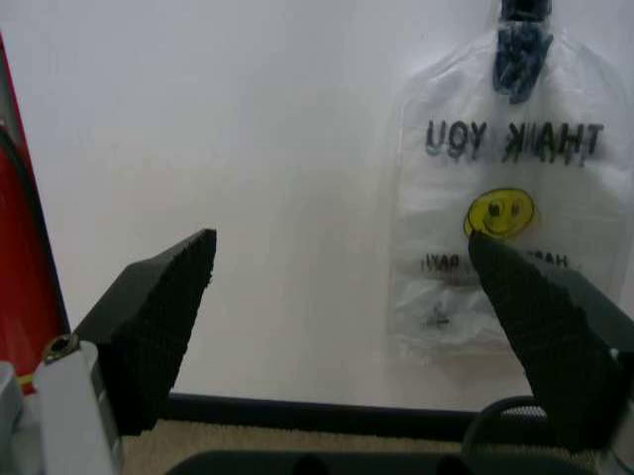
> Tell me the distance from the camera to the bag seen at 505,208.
47.2 centimetres
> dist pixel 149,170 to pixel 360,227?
36.7 centimetres
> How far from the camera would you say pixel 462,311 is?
50.5 centimetres
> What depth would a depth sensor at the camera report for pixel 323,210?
53.9 centimetres
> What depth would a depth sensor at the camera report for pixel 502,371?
59.2 centimetres
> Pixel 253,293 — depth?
58.8 centimetres
